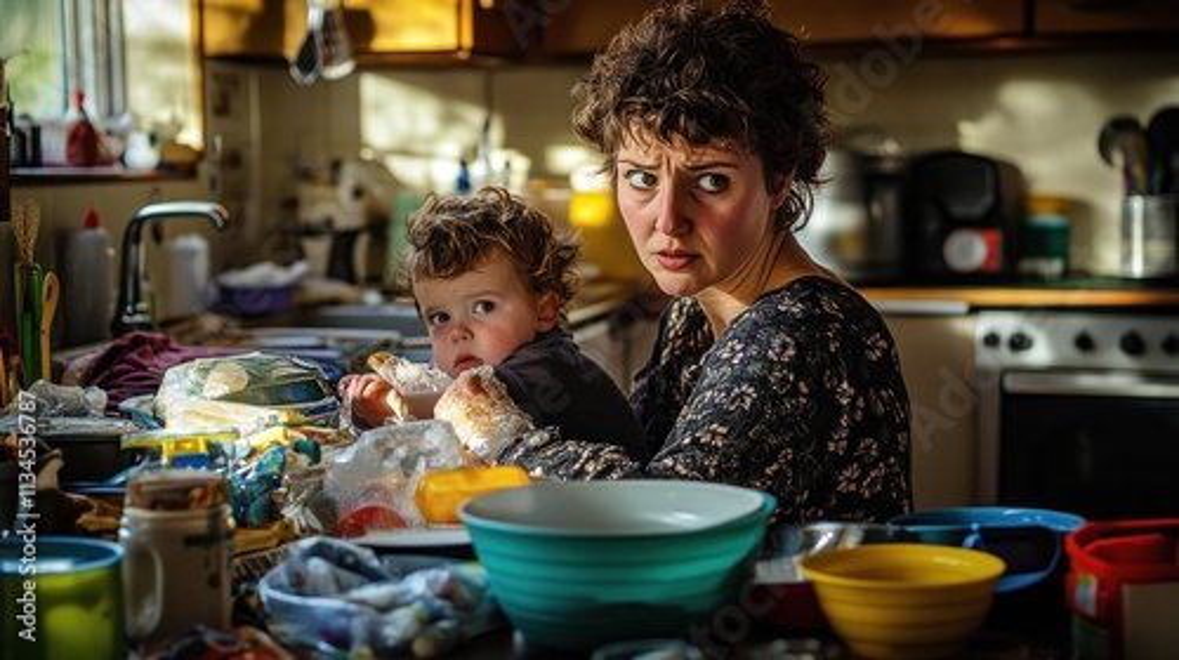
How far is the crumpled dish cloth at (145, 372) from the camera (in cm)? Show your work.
Endpoints: (66, 381), (239, 350)
Physical size ≈ 28.7 cm
Apparent size = √((239 − 66)² + (381 − 350)²) = 176 px
Focal length ≈ 1690 px
Depth = focal length × physical size / apparent size = 1690 × 28.7 / 176 = 275.6 cm
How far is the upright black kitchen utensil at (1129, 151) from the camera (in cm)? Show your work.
Endpoints: (1120, 115), (1128, 195)
Physical size ≈ 22.1 cm
Apparent size = √((1128 − 1120)² + (195 − 115)²) = 80 px
Depth = focal length × physical size / apparent size = 1690 × 22.1 / 80 = 466.9 cm
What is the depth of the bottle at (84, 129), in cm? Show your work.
Endpoints: (80, 90), (80, 166)
Physical size ≈ 15.9 cm
Apparent size = 166 − 90 = 76 px
Depth = focal length × physical size / apparent size = 1690 × 15.9 / 76 = 353.6 cm
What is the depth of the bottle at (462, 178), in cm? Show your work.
Endpoints: (463, 156), (462, 195)
Physical size ≈ 10.9 cm
Apparent size = √((463 − 462)² + (195 − 156)²) = 39 px
Depth = focal length × physical size / apparent size = 1690 × 10.9 / 39 = 472.3 cm
